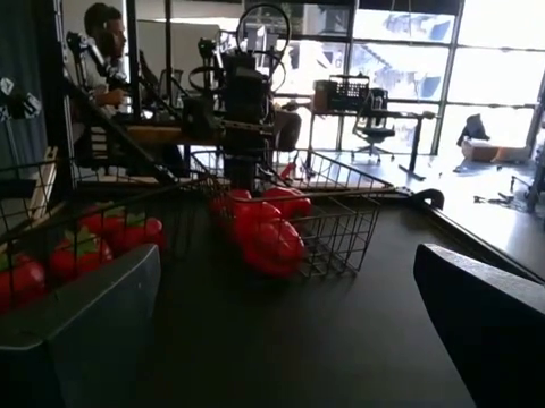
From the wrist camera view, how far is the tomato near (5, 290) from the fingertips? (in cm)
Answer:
35.8 centimetres
